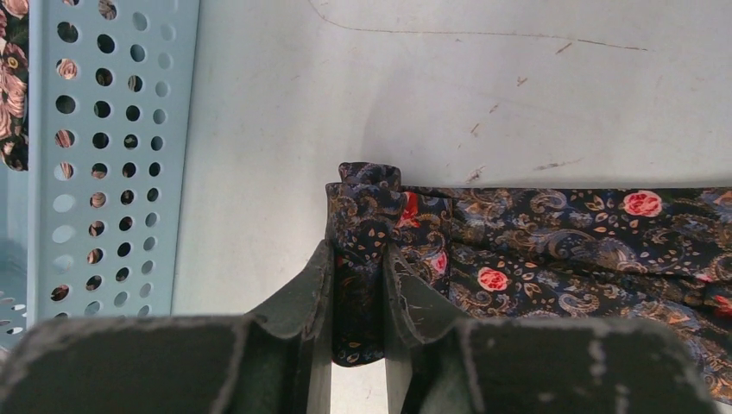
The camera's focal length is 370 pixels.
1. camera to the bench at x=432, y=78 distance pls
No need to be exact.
7 inches
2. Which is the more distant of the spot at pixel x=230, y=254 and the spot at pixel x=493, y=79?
the spot at pixel x=230, y=254
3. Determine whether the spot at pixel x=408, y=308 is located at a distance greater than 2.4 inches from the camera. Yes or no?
yes
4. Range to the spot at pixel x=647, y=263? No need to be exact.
6 inches
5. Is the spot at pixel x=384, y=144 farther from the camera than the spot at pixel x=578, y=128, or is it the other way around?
the spot at pixel x=384, y=144
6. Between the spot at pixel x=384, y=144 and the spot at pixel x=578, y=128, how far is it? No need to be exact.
3 inches
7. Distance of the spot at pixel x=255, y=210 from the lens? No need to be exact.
8 inches
